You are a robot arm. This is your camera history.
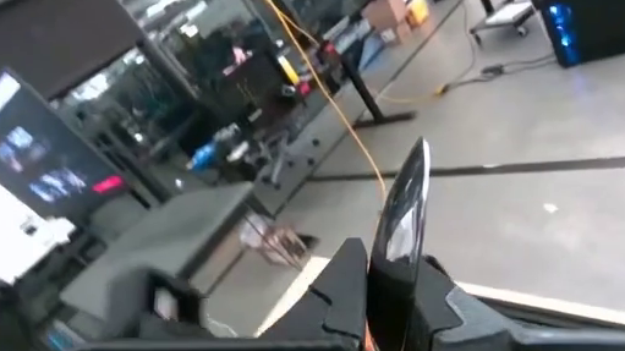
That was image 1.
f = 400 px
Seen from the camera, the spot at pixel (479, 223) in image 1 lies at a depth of 1.85 metres.
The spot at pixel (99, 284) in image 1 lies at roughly 1.14 metres from the camera.
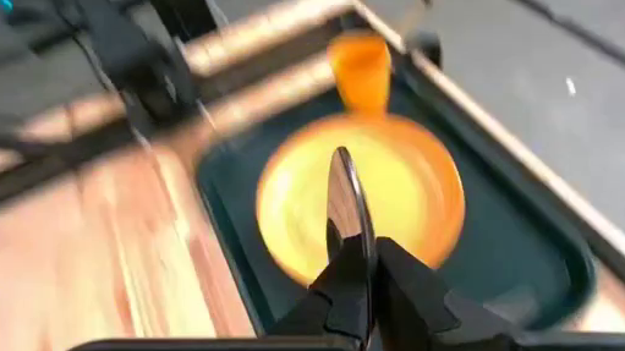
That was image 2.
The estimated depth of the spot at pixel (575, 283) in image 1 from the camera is 1.35 metres.
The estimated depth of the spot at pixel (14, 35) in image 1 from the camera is 2.90 metres.
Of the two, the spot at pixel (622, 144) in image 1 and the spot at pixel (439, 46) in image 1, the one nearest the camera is the spot at pixel (622, 144) in image 1.
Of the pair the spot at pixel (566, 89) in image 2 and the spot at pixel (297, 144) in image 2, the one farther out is the spot at pixel (566, 89) in image 2.
